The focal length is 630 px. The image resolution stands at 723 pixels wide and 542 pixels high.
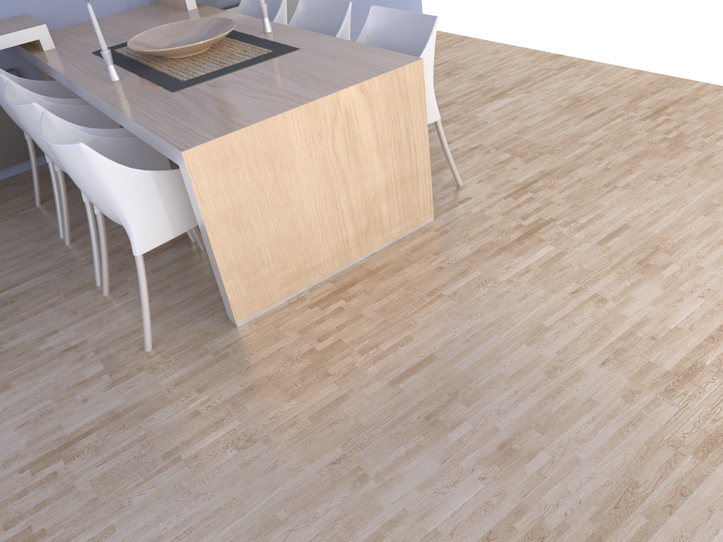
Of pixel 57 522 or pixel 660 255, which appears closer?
pixel 57 522

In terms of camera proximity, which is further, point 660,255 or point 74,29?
point 74,29

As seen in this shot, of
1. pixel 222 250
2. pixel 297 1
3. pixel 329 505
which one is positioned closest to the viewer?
pixel 329 505

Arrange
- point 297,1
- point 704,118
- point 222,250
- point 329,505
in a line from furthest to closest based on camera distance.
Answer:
point 297,1 > point 704,118 > point 222,250 > point 329,505

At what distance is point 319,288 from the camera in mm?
2475

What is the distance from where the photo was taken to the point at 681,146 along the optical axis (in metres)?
3.04

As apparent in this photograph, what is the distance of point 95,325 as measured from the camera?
2.47 metres

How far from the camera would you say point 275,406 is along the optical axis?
1996mm

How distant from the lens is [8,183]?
372 cm

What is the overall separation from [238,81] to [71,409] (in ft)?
4.39

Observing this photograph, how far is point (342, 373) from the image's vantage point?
208cm

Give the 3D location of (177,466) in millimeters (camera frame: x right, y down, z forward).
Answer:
(-543, 579, 1849)

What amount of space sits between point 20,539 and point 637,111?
3397mm

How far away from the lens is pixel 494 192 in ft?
9.56

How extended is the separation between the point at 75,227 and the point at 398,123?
70.2 inches

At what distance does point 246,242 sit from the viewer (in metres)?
2.21

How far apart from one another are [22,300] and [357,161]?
1565 millimetres

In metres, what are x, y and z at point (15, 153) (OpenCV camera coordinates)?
(-2.05, -0.70, 3.71)

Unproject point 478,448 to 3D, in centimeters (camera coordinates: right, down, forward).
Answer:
(33, 50, 177)

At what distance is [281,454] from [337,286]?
81 centimetres

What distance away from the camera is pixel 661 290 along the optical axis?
2.21 meters

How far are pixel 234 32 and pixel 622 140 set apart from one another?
6.59ft

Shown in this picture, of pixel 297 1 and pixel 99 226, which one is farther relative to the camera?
pixel 297 1
